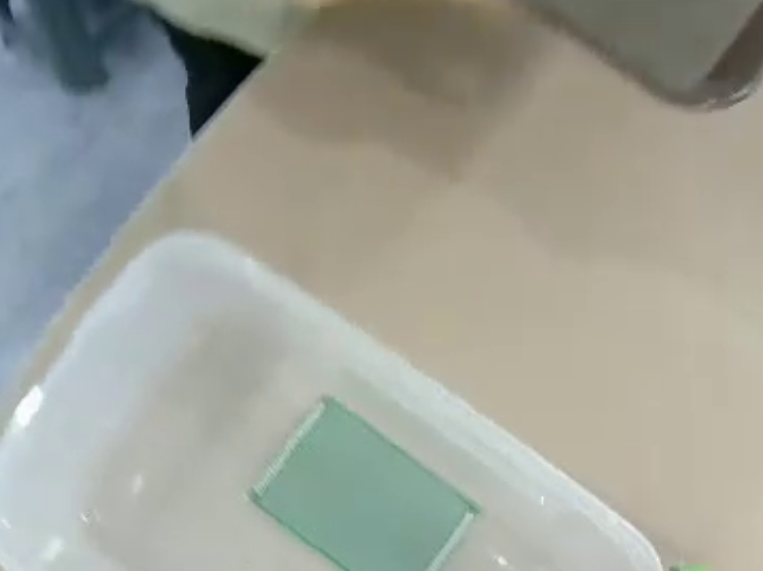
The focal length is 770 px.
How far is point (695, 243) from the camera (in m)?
0.525
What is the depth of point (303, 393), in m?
0.469
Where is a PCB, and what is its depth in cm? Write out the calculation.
Pixel: (365, 499)
Edges: (289, 448), (441, 560)
Span in the image = √((441 − 289)² + (560 − 448)²) = 189 px
Actual span ≈ 11.6 cm
Distance = focal length × actual span ÷ span in the image = 770 × 11.6 ÷ 189 = 47.3 cm
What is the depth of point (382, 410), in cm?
47.2
